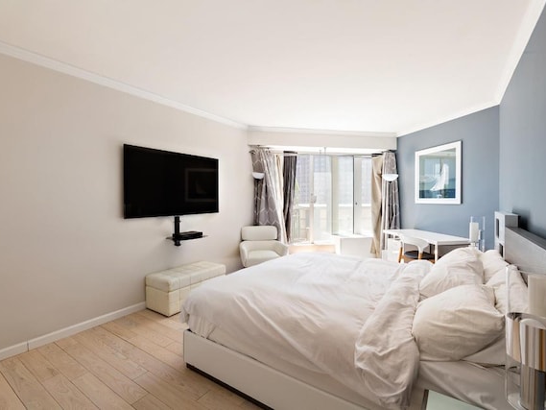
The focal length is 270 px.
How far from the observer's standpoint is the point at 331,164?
5.56 metres

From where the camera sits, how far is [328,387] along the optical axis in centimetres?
149

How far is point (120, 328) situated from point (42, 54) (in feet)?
8.82

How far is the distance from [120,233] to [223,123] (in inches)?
90.9

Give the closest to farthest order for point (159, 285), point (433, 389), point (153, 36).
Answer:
point (433, 389)
point (153, 36)
point (159, 285)

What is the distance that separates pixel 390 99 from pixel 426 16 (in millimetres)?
1617

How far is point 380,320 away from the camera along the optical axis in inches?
59.6

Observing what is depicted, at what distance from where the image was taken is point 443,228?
14.1 feet

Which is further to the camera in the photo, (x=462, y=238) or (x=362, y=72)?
(x=462, y=238)

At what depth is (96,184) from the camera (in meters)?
2.80

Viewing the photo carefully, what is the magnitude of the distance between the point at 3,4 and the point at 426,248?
5.10 metres

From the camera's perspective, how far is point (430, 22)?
6.33ft

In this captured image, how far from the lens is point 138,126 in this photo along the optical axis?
10.3 feet

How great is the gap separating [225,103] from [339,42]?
6.01 feet

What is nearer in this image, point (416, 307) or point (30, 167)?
point (416, 307)

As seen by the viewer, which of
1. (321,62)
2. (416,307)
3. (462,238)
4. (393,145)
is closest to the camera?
(416,307)

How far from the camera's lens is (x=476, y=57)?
7.99 feet

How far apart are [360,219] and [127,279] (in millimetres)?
4362

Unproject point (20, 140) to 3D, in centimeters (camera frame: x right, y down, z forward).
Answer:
(-219, -56, 228)

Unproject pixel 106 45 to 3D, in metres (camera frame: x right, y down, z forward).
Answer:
(-1.39, -1.33, 2.21)

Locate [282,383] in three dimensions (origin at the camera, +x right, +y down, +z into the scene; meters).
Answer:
(0.06, 1.07, 1.61)

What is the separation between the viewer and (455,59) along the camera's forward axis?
245 centimetres

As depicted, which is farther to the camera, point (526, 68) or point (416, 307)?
point (526, 68)
